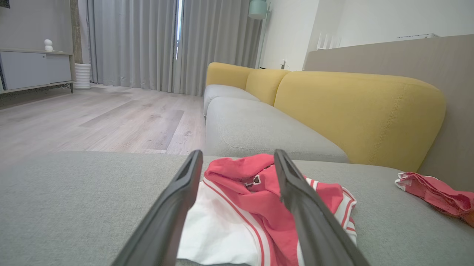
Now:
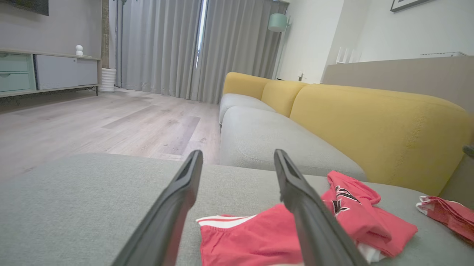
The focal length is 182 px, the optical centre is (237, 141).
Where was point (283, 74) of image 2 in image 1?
[266, 62]
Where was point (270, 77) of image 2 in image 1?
[253, 66]
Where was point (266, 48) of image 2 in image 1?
[248, 37]
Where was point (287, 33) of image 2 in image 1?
[268, 21]
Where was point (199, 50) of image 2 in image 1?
[178, 40]
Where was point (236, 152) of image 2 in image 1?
[220, 142]
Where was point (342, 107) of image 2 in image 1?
[324, 92]
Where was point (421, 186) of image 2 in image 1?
[400, 164]
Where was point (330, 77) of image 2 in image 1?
[311, 64]
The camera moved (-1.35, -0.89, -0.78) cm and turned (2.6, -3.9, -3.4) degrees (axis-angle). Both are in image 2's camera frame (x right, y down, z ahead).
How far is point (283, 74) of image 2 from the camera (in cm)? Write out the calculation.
Same point in image 1: (266, 62)
Lens distortion: small
Corrected for the turn = (266, 62) rotated by (-2.6, 3.9, 3.4) degrees = (283, 73)
Parallax in y = 73 - 74 = -1 px, too small to triangulate
Estimated depth ≈ 293.8 cm
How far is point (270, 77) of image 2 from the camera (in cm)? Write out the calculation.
Same point in image 1: (253, 66)
Lens distortion: small
Corrected for the turn = (253, 66) rotated by (-2.6, 3.9, 3.4) degrees = (269, 76)
Parallax in x = 269 - 270 = -1 px, too small to triangulate
Estimated depth ≈ 357.6 cm
